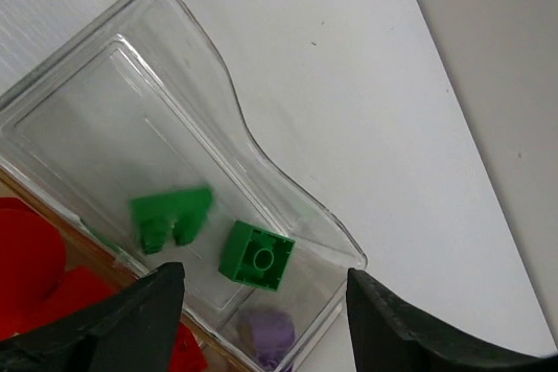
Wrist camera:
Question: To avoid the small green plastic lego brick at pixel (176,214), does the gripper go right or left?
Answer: right

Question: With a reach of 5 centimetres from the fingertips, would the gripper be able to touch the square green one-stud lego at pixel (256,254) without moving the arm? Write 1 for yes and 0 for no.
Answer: 0

